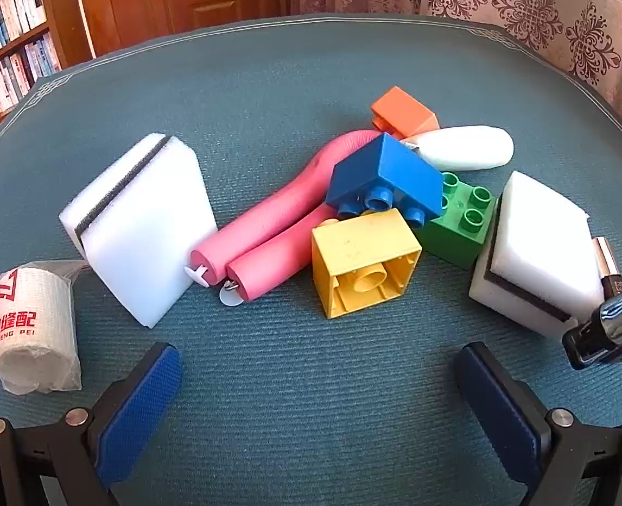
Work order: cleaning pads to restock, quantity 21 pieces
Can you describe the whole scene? A gripper's two padded fingers reach in over a dark teal surface with a heap of toy building bricks and pink, rounded rods in the middle. White sponges with a dark stripe lie on either side, and a plastic-wrapped white roll with red printing sits at the left. Bookshelves, wooden panelling and a patterned curtain show in the background.
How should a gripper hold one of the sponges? Gently, without squashing it.
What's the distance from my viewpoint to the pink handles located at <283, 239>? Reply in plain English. 12.0 cm from the camera.
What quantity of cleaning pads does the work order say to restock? The work order says to restock 21 pieces.
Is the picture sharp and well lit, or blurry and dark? It is sharp and evenly lit, with soft shadows.
